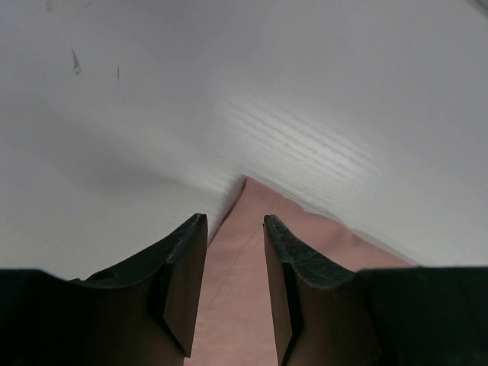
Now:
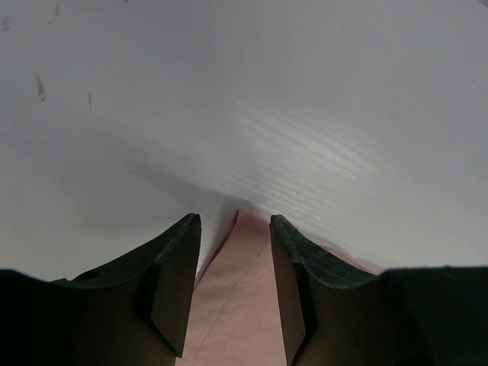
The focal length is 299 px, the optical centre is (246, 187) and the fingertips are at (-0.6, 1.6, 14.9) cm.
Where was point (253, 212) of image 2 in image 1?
[260, 181]
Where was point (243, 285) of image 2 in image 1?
[250, 248]
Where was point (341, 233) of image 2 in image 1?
[338, 205]
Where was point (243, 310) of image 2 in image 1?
[248, 274]
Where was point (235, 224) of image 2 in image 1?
[243, 191]
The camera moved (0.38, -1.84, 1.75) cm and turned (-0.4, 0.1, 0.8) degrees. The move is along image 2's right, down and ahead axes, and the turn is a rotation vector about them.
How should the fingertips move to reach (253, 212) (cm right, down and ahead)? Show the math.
Match in image 1: (260, 181)
Lens distortion: small
With the camera's turn undone = (260, 181) rotated by (0.4, -0.1, -0.8) degrees = (259, 179)
Parallax in y = 179 - 212 = -33 px
Pixels from centre = 179 - 187 = -8 px
Depth = (focal length * move down - pixels from centre * move ahead) / parallax = (299 * (-1.84) - (-8) * 1.75) / (-33) = (-550.16 - (-14)) / (-33) = -536.16 / (-33) = 16.2 cm
Right of the camera = (x - centre x) * depth / focal length = (253 - 246) * 16.2 / 299 = 0.4 cm
Down from the camera = (y - centre y) * depth / focal length = (212 - 187) * 16.2 / 299 = 1.4 cm
From the fingertips = (right, down, depth) - fingertips = (0.4, 1.4, 16.2) - (-0.6, 1.6, 14.9) = (1.0, -0.2, 1.3) cm
Between the fingers? maybe
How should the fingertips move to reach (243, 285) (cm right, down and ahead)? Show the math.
Match in image 1: (250, 248)
Lens distortion: small
With the camera's turn undone = (250, 248) rotated by (0.4, -0.1, -0.8) degrees = (250, 246)
Parallax in y = 246 - 285 = -39 px
Pixels from centre = 246 - 187 = 59 px
Depth = (focal length * move down - pixels from centre * move ahead) / parallax = (299 * (-1.84) - 59 * 1.75) / (-39) = (-550.16 - 103.25) / (-39) = -653.41 / (-39) = 16.8 cm
Right of the camera = (x - centre x) * depth / focal length = (243 - 246) * 16.8 / 299 = -0.2 cm
Down from the camera = (y - centre y) * depth / focal length = (285 - 187) * 16.8 / 299 = 5.5 cm
From the fingertips = (right, down, depth) - fingertips = (-0.2, 5.5, 16.8) - (-0.6, 1.6, 14.9) = (0.4, 3.9, 1.9) cm
Between the fingers? no
